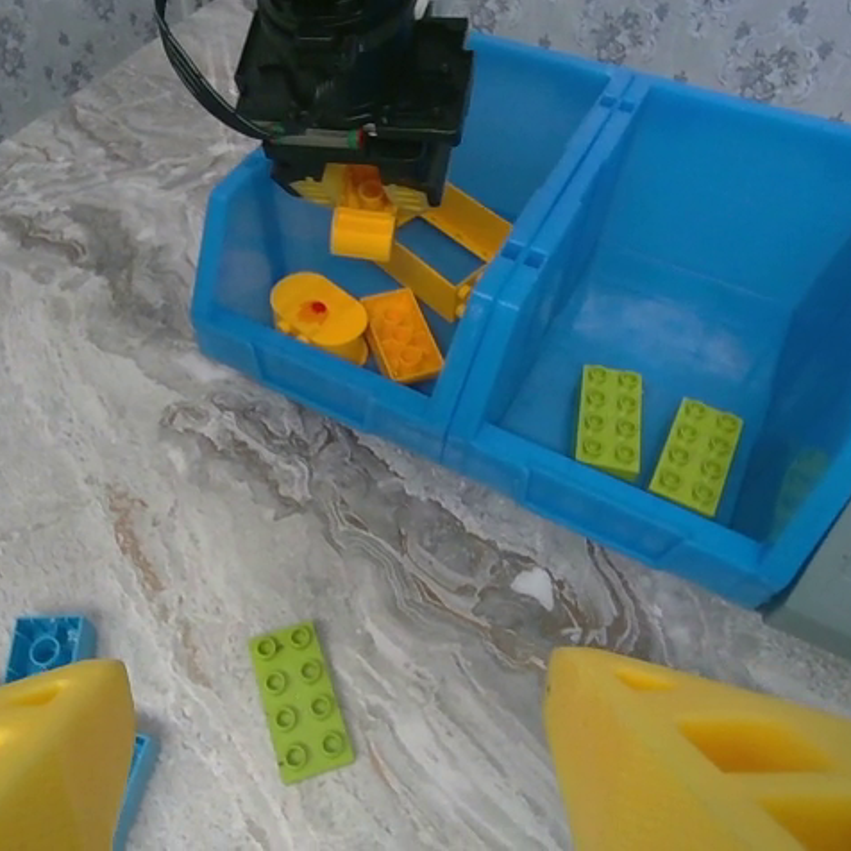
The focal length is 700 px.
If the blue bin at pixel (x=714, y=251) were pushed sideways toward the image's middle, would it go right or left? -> Left
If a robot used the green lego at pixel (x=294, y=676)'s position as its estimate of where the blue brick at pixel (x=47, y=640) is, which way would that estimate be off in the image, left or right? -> Right
